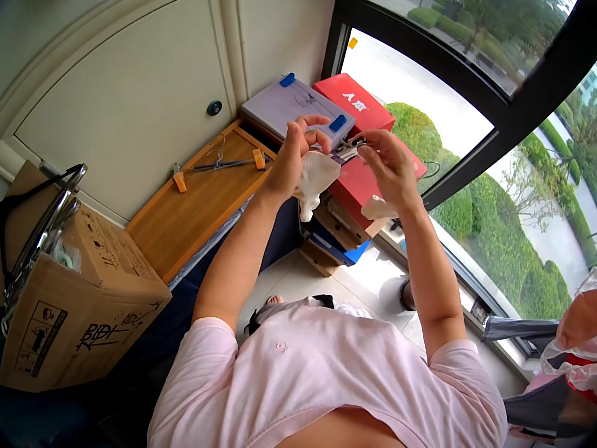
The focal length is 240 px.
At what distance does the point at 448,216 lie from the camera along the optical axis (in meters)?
4.003

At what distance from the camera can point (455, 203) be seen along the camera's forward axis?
157.67 inches

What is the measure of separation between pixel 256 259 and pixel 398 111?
4.104m

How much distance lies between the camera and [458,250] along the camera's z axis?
1.225 metres

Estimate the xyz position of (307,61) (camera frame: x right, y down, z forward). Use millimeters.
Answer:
(37, -611, 759)

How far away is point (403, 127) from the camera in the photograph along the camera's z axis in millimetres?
3363

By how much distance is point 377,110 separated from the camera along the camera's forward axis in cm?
74.2

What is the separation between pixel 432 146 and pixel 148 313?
428.7 cm

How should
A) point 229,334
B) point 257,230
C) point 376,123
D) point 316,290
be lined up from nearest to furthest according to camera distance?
point 229,334 → point 257,230 → point 376,123 → point 316,290

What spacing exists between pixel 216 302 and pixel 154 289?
23.1 centimetres

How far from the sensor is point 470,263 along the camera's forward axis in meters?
1.196

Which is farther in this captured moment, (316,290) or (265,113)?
(316,290)

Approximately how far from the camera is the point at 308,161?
0.331 m

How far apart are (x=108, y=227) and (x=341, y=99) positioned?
0.811 meters

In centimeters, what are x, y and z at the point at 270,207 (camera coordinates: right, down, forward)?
(-3.8, -2.2, 32.3)

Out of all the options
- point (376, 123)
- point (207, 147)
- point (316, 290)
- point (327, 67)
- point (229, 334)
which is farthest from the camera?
point (316, 290)

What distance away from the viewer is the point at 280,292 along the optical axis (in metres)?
1.296

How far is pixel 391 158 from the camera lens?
281 millimetres

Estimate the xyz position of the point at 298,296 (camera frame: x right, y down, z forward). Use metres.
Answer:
(0.001, 0.406, 1.313)

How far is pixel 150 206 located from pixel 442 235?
1.444 metres

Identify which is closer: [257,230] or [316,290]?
[257,230]

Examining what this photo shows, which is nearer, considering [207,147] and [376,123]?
[207,147]

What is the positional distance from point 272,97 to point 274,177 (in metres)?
0.481
